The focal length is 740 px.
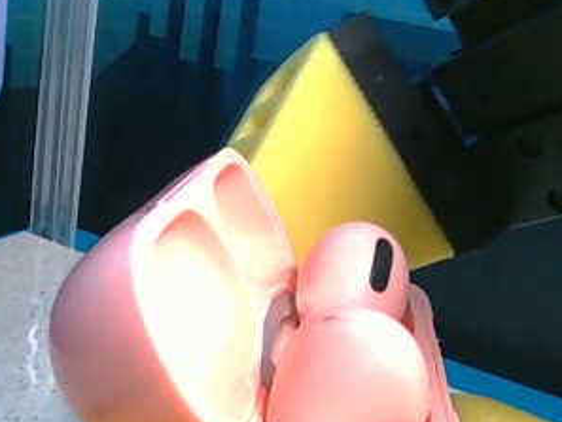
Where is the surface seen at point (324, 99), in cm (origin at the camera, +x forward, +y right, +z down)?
(14.9, 0.9, -2.3)

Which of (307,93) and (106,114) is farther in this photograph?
(106,114)

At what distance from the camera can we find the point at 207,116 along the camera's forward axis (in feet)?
2.540

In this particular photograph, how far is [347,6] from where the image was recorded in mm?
679

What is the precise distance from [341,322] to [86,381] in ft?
0.072

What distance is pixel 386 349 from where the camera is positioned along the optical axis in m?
0.064

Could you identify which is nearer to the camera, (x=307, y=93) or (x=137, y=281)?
(x=137, y=281)

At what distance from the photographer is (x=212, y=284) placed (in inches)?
2.96

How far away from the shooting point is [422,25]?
2.136 feet

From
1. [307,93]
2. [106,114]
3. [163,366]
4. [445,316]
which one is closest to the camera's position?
[163,366]

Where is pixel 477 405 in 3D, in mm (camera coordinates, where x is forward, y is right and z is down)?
(81, 22, 22)

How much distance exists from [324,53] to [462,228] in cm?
5.1

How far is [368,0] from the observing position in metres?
0.669

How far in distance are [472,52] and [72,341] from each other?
0.411 feet

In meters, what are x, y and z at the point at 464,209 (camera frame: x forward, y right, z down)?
(0.168, 0.042, -0.001)

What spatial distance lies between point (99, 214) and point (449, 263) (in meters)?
0.412

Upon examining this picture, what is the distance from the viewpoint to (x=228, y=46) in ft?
2.448

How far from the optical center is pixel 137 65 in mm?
801

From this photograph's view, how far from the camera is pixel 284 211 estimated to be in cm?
13.6

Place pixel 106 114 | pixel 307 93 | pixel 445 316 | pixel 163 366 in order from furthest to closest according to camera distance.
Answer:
pixel 106 114 > pixel 445 316 > pixel 307 93 > pixel 163 366

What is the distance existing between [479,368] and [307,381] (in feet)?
2.193

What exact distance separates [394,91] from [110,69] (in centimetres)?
70.0

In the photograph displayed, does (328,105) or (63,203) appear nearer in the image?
(328,105)
